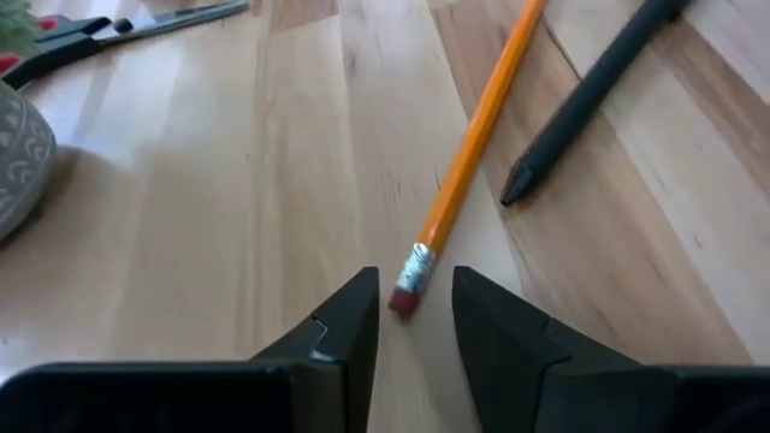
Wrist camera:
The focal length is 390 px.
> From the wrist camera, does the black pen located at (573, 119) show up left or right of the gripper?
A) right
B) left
A)
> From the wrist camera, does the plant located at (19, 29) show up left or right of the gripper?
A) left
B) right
A)
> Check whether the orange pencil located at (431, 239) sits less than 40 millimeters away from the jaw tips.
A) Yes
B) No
A)
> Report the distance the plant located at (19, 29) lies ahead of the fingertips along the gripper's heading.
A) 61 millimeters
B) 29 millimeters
A)
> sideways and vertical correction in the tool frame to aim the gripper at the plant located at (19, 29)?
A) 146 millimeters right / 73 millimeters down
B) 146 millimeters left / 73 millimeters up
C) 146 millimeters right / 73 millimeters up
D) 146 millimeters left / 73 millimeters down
B)
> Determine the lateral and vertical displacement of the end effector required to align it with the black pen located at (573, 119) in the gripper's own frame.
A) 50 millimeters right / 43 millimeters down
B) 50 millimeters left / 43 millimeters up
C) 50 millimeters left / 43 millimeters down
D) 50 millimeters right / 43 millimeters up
D)
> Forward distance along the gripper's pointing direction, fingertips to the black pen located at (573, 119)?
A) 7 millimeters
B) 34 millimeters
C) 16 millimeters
B)
